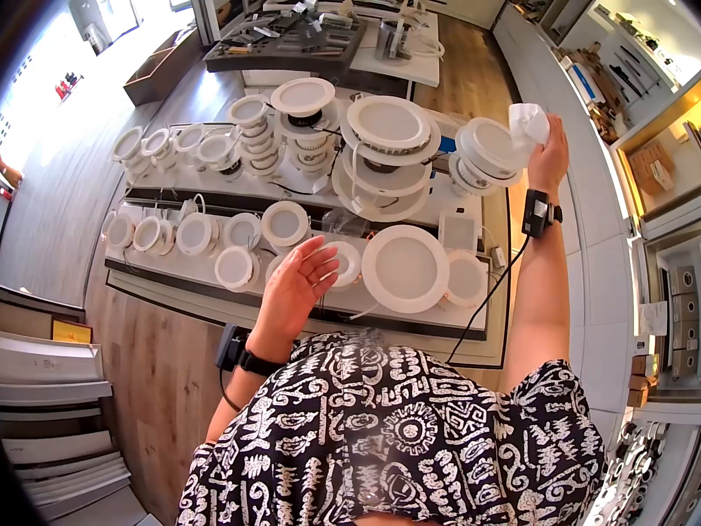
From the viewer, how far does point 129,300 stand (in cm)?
116.8

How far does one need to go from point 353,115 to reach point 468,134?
0.831ft

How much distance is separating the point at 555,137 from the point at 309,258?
0.435 metres

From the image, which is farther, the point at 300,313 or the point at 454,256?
the point at 454,256

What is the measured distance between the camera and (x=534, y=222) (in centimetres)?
31.6

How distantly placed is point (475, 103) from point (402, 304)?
223.4 centimetres

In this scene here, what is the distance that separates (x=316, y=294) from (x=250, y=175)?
403 millimetres

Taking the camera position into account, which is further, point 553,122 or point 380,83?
point 380,83

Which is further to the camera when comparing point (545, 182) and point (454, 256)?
point (454, 256)

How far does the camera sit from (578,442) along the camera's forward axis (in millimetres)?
135

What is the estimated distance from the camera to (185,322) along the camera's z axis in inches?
48.23

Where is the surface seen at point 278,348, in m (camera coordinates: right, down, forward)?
(-0.097, 0.113, 0.339)

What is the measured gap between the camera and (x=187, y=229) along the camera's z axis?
1.621 ft

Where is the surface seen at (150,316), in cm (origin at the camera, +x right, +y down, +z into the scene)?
(-114.0, 28.4, 119.6)

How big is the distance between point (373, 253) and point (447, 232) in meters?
0.227

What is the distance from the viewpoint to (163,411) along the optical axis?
106.9 centimetres

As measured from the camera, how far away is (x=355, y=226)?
0.621m

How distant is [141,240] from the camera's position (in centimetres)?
45.7

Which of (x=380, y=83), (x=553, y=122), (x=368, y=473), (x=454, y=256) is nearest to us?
(x=368, y=473)

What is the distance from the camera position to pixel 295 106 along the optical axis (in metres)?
0.403

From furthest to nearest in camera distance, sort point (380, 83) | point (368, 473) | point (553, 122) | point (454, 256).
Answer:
point (380, 83), point (454, 256), point (553, 122), point (368, 473)

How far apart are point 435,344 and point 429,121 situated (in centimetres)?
48.8

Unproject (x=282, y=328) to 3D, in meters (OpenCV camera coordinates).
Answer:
(-0.090, 0.085, 0.339)
